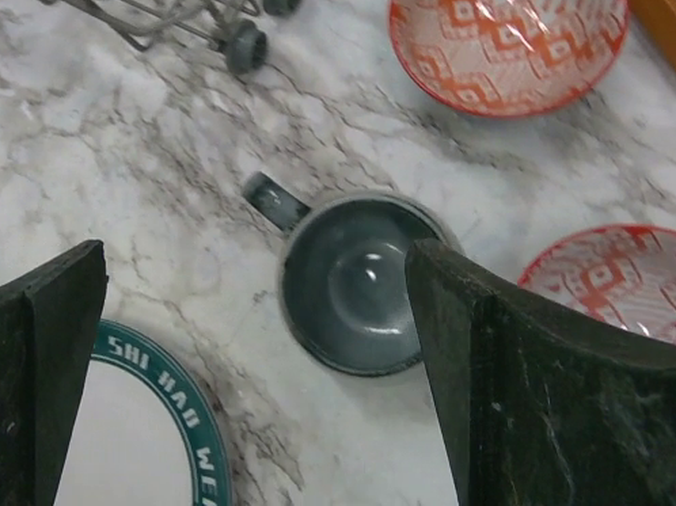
- How far must I translate sideways so my jaws align with the lettered plate @ (x=147, y=445), in mm? Return JSON. Positive means right.
- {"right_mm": -72}
- how far do the fingers have to go forward to get to the mug @ (x=346, y=308)
I need it in mm. Return JSON.
- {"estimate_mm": 60}
- Is the mug @ (x=346, y=308) located at the right of the gripper, in this picture? Return JSON.
- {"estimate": true}
- If I'm looking through this camera, how far away is the lettered plate @ (x=147, y=445), in mm? Return JSON.
- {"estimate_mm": 314}
